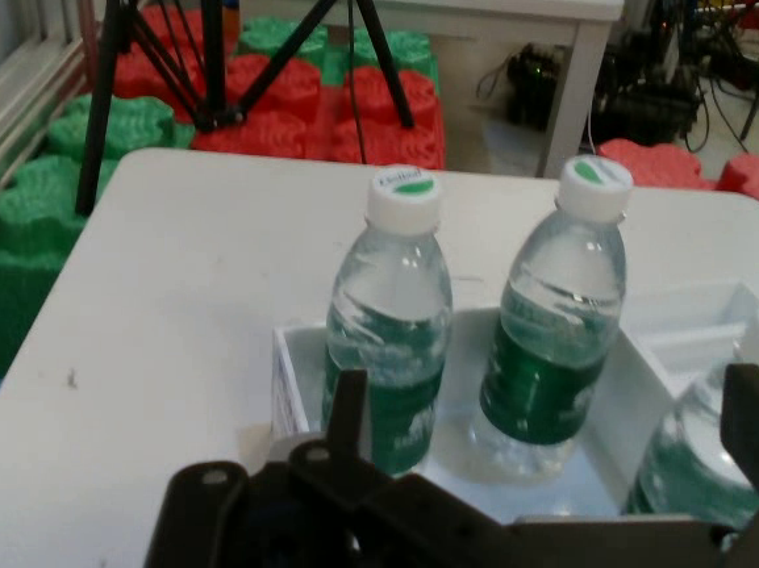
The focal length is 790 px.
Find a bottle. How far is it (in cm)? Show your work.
Pixel: (388, 324)
Opposite edges: (331, 306), (449, 329)
Span in pixels = sqrt((449 - 331)**2 + (329 - 306)**2) = 120 px
Actual span ~ 5.6 cm
Distance from the camera = focal length * actual span / span in pixels = 790 * 5.6 / 120 = 36.9 cm
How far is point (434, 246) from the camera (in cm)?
35.3
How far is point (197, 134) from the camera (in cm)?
86.3
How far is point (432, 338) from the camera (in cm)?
36.2
